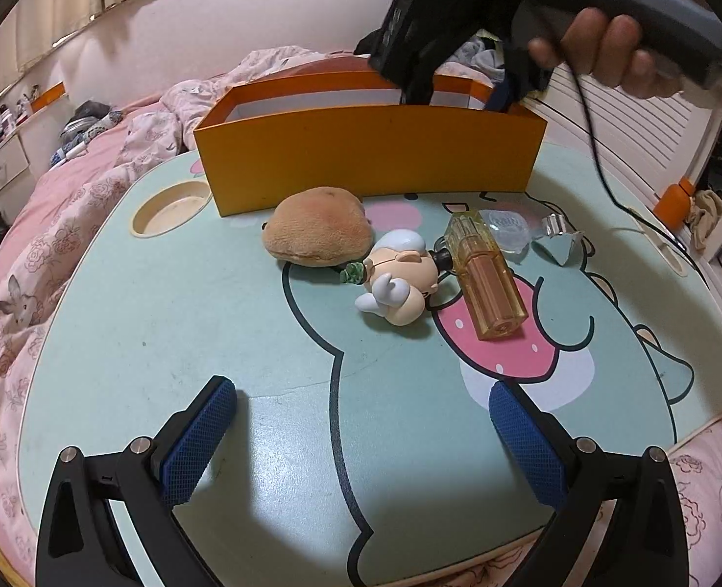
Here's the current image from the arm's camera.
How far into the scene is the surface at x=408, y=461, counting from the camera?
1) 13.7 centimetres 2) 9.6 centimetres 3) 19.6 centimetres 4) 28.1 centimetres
2
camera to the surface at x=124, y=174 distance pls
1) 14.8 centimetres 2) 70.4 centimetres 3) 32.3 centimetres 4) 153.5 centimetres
3
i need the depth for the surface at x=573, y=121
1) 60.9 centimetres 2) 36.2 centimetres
1
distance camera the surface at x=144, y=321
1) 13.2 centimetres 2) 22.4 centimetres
1
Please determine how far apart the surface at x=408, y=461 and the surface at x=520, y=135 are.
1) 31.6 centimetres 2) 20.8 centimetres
2
